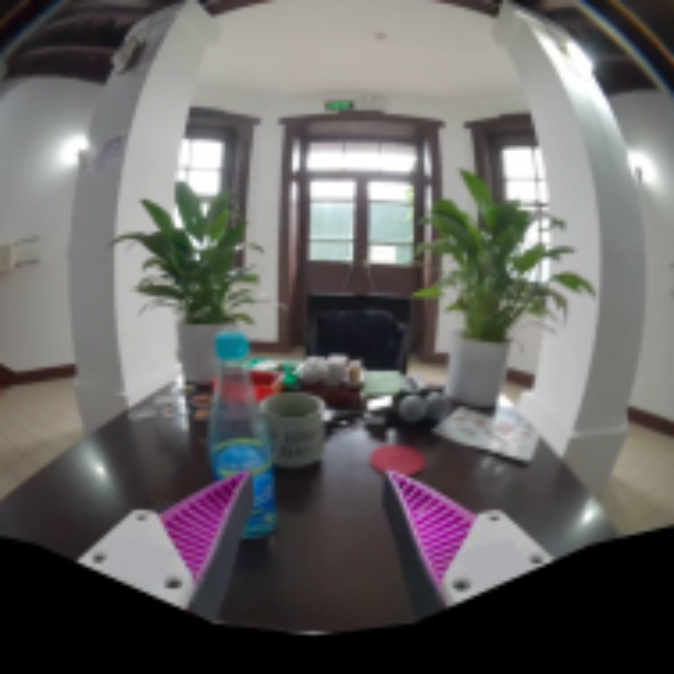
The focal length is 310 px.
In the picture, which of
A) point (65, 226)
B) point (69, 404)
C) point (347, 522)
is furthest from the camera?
point (65, 226)

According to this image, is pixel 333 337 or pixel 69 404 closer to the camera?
pixel 333 337

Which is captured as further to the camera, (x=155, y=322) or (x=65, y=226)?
(x=65, y=226)

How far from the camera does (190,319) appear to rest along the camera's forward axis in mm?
738

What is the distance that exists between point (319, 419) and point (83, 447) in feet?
1.482

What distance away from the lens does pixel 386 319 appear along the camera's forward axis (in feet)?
3.696

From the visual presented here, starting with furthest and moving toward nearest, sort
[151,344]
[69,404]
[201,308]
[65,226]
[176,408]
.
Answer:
[65,226]
[69,404]
[151,344]
[201,308]
[176,408]

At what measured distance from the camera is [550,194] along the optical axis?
117.3 cm

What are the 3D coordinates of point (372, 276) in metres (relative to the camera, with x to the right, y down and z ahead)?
(0.451, -0.761, 3.849)

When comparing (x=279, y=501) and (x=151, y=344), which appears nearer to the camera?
(x=279, y=501)

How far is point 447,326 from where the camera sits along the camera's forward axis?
11.794ft

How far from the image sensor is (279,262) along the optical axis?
3.650m

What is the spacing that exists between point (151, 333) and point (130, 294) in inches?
10.48

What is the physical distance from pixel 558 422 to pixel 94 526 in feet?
5.138

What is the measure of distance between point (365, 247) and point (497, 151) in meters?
2.183

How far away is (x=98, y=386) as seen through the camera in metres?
1.292

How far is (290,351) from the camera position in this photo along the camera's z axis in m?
3.975

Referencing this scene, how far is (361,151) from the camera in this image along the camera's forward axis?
3.498 meters

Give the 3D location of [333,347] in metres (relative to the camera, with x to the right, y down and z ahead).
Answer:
(-0.013, 0.040, 1.192)

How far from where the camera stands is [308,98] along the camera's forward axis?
3.054 meters

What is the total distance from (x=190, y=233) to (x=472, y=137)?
144.26 inches

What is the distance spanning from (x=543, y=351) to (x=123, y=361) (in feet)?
6.809

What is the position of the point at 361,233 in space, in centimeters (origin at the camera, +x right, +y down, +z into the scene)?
(32.2, -129.1, 374.1)
